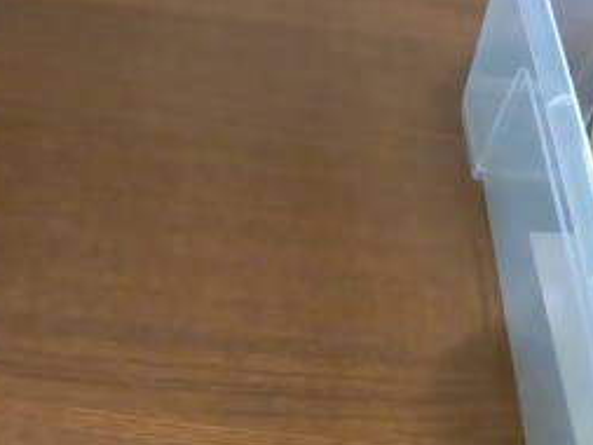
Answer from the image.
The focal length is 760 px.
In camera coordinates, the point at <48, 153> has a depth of 17.1 inches.
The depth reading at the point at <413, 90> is 19.3 inches.
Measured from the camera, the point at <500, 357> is 15.4 inches away.
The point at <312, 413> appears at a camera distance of 14.4 inches.
